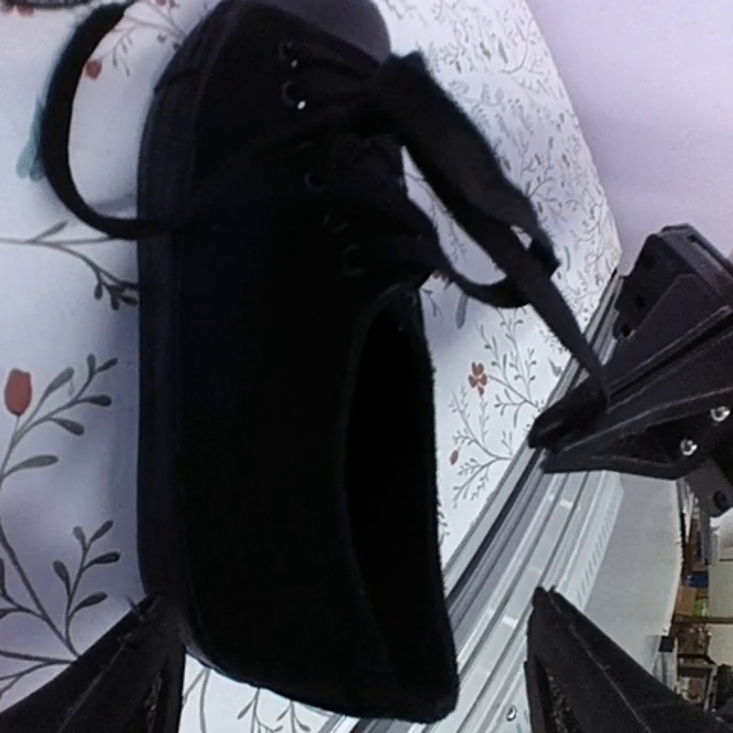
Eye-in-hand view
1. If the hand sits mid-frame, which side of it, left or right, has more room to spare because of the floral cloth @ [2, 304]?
Right.
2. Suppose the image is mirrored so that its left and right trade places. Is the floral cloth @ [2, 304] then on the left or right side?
Right.
